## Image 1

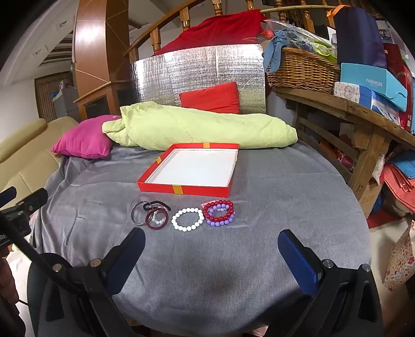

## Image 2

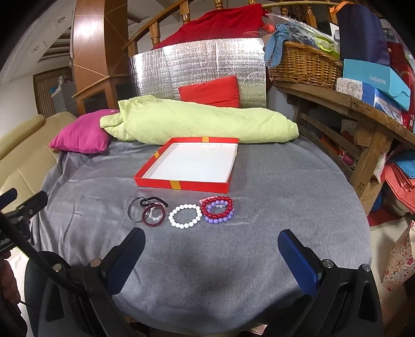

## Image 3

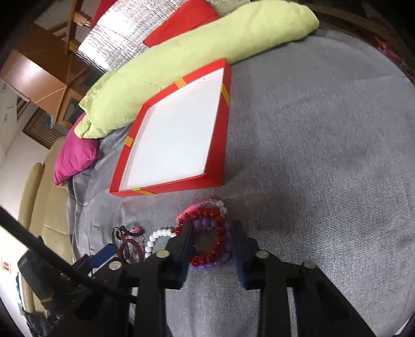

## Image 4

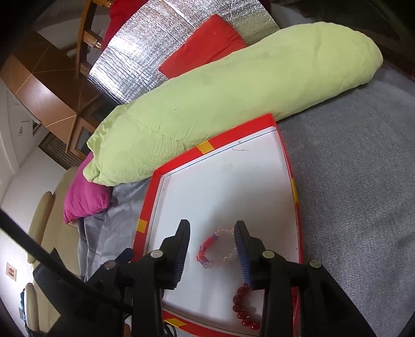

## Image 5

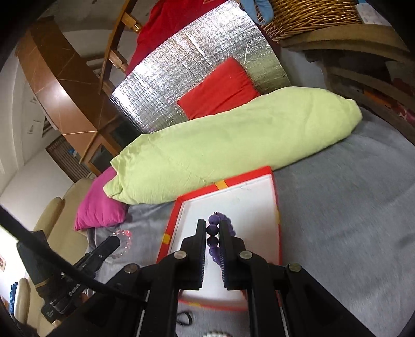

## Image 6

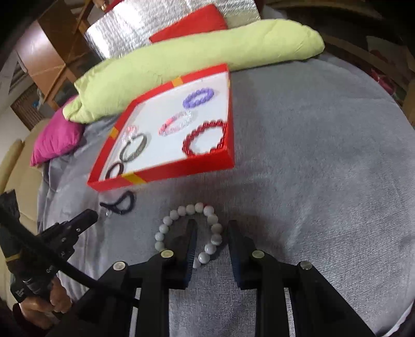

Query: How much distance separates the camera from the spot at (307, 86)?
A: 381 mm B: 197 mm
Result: B
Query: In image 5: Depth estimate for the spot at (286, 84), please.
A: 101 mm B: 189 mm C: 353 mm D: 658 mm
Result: D
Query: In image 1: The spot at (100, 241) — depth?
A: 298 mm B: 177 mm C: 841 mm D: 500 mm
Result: A
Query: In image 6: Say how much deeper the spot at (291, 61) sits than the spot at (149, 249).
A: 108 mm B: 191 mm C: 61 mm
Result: A
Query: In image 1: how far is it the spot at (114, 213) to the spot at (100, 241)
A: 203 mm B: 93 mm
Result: B
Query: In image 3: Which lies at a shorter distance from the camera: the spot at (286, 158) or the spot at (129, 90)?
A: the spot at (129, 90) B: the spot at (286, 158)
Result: B
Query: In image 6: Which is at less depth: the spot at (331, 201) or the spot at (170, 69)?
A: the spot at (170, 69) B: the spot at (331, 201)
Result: B
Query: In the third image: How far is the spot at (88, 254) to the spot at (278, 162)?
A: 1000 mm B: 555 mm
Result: B
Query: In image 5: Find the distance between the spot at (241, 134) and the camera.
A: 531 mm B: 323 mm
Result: B
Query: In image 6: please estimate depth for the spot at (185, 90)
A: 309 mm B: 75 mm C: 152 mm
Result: A
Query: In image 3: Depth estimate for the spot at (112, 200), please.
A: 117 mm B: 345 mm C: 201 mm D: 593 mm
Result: B
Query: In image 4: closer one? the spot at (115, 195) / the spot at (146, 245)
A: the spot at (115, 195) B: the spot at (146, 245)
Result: B
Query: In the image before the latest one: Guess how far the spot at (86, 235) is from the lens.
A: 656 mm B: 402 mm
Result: A
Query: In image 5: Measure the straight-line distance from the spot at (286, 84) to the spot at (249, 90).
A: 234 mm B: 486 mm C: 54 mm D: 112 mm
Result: A
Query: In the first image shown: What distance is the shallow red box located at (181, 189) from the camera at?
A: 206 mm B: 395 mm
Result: B
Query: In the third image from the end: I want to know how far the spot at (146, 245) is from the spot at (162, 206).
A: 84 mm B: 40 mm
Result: A
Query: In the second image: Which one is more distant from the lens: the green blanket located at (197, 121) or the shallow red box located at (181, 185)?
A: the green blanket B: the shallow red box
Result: A
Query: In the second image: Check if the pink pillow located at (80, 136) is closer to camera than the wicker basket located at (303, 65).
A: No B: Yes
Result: A
